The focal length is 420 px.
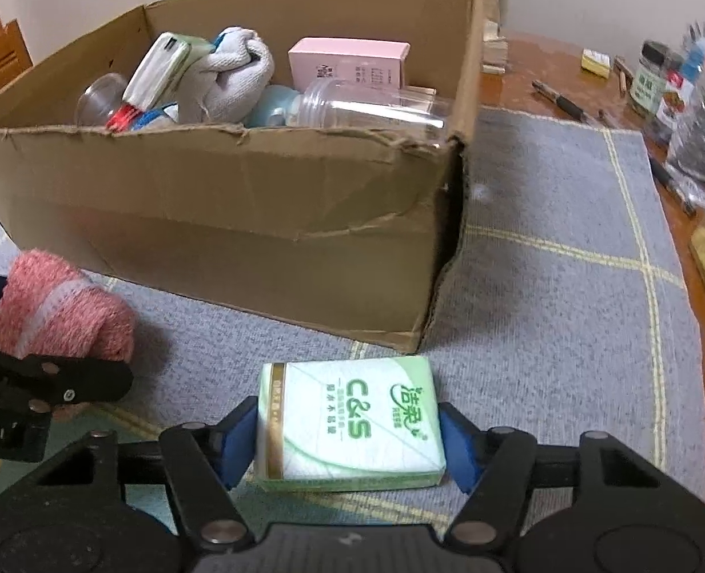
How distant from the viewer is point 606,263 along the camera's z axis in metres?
0.210

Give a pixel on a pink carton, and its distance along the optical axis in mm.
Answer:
(347, 60), 254 mm

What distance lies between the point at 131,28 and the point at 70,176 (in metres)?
0.243

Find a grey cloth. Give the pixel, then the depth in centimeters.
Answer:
[232, 71], 22.6 centimeters

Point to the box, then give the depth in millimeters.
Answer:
[289,213], 127 millimeters

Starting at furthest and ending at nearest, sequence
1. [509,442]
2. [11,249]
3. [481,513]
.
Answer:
[11,249], [509,442], [481,513]

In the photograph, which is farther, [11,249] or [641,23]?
[641,23]

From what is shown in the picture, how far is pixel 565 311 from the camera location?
0.191 m

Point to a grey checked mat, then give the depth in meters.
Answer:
(553, 283), 0.202 meters

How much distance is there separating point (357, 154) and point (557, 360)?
0.132 meters

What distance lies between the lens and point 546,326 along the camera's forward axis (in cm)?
18.6

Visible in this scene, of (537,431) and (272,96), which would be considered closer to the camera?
(537,431)

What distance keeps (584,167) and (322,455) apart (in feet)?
0.877

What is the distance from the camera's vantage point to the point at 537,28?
0.909 metres

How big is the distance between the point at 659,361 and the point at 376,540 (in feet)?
0.617

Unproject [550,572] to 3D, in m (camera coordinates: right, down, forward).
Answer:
(0.027, 0.038, 0.043)

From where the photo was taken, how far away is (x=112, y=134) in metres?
0.119

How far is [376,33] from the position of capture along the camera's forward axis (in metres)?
0.271

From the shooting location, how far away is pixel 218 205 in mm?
132

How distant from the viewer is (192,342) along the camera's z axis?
189 mm

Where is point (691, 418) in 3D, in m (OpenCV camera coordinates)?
(0.162, 0.060, 0.147)
